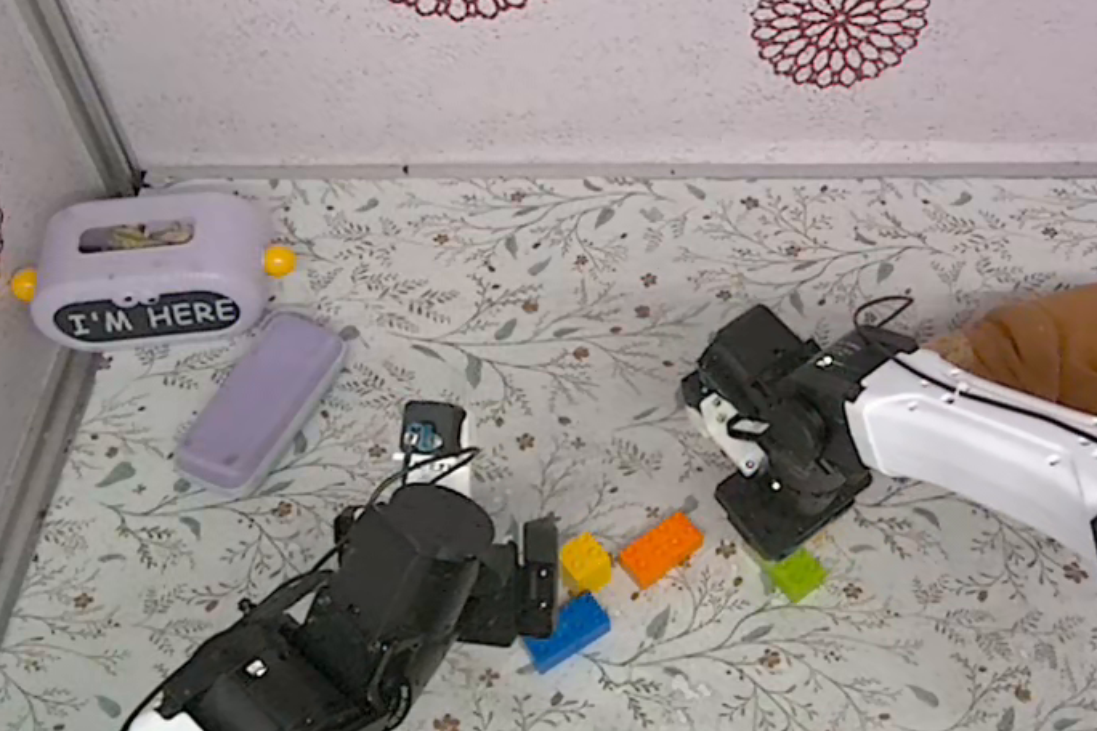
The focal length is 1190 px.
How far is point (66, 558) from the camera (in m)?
0.964
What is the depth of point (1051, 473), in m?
0.569
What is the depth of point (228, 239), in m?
1.078
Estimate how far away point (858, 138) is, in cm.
126.4
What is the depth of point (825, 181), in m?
1.243
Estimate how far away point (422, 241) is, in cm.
118.6
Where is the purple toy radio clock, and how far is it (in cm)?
(170, 266), 104.0 cm
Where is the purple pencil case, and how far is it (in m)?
(247, 422), 1.011 m
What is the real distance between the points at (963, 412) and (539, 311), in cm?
57.1
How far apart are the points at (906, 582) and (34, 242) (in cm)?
81.3
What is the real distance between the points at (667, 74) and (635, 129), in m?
0.077
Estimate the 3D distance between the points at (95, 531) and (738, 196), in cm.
66.7
